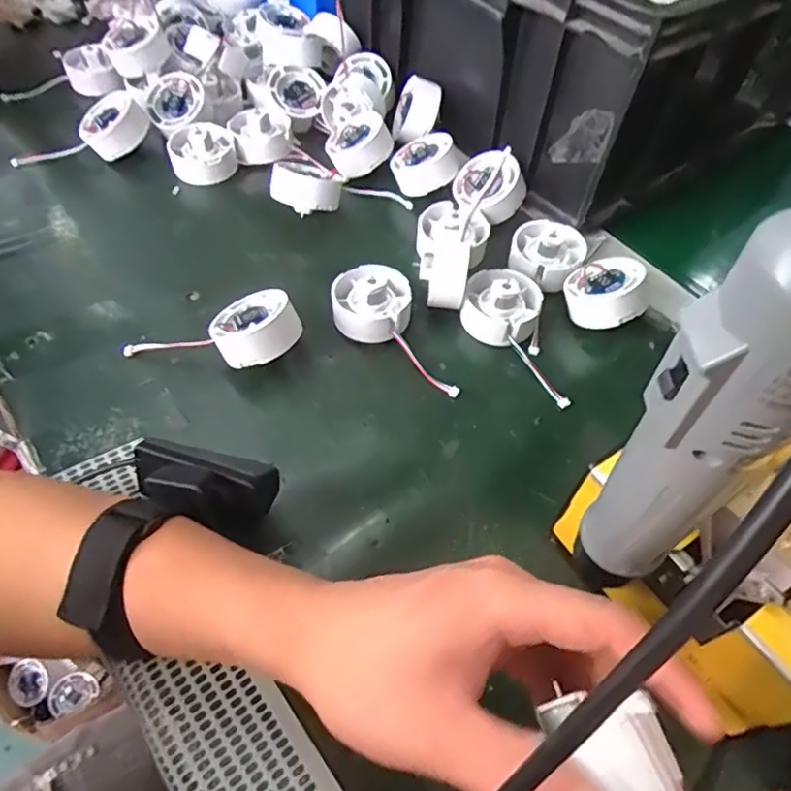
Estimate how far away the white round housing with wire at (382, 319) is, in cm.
40.4
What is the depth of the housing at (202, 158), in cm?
51.5
